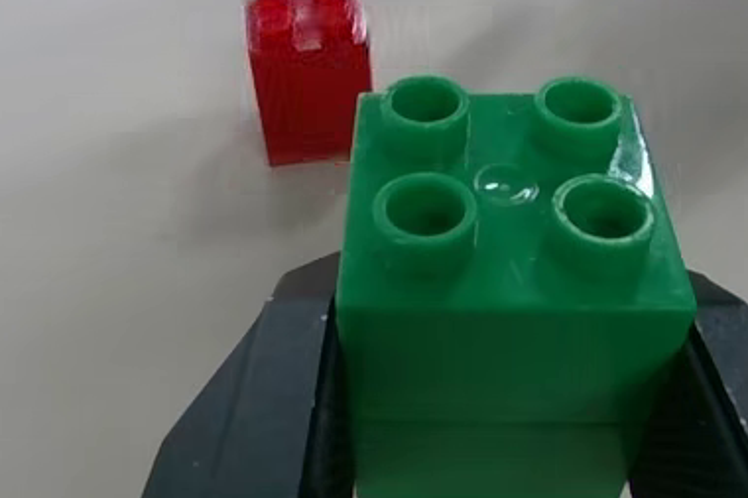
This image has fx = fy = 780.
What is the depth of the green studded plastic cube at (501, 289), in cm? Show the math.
Physical size ≈ 3.2 cm
Edge pixels: (339, 289), (689, 289)
Size in the image = 689 - 339 = 350 px
Distance = focal length · physical size / size in the image = 780 · 3.2 / 350 = 7.1 cm
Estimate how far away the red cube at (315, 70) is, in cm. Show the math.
Physical size ≈ 3.2 cm
Edge pixels: (255, 78), (369, 63)
Size in the image = √((369 - 255)² + (78 - 63)²) = 115 px
Distance = focal length · physical size / size in the image = 780 · 3.2 / 115 = 21.7 cm
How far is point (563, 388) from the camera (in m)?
0.08
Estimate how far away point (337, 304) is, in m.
0.07
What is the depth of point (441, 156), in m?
0.08
